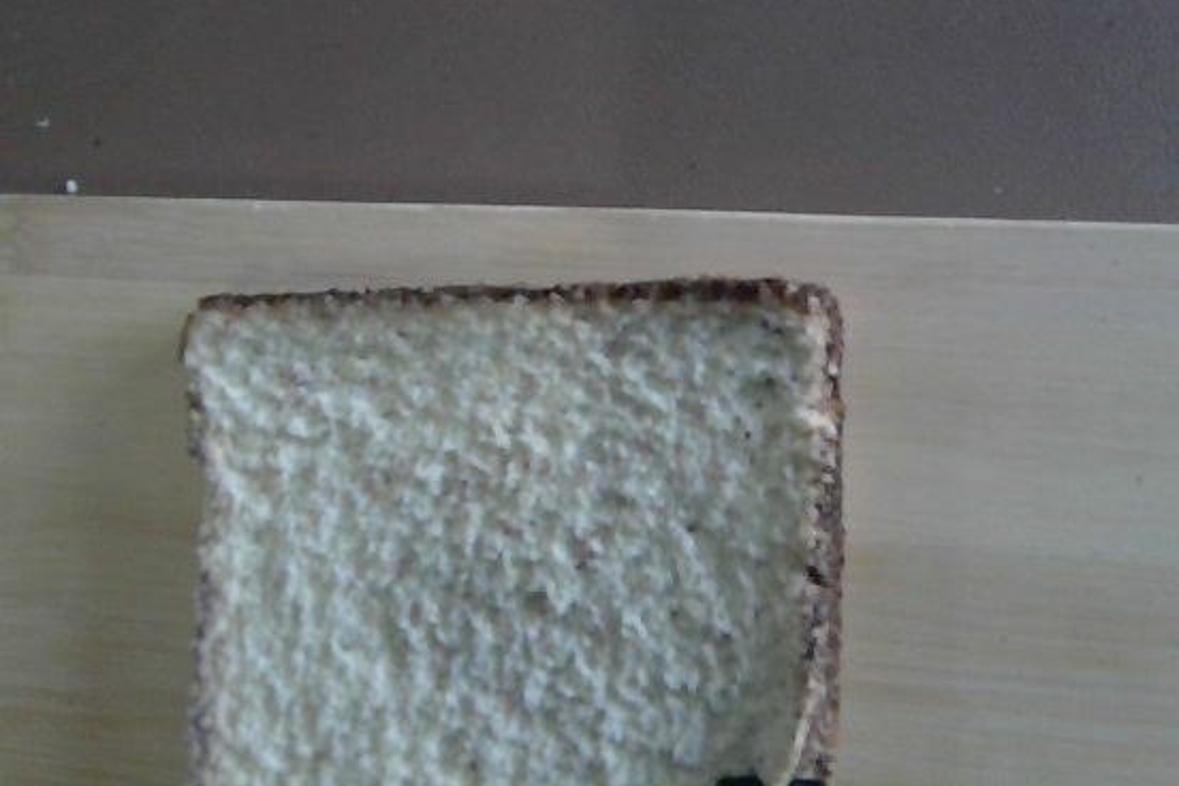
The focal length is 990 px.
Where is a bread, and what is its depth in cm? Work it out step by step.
Pixel: (423, 641)
Edge pixels: (201, 555), (840, 549)
Size in the image = sqrt((840 - 201)^2 + (555 - 549)^2) = 639 px
True size: about 9.4 cm
Depth = focal length * true size / size in the image = 990 * 9.4 / 639 = 14.6 cm
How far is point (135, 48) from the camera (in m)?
0.207
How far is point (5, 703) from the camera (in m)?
0.184
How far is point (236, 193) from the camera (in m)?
0.201
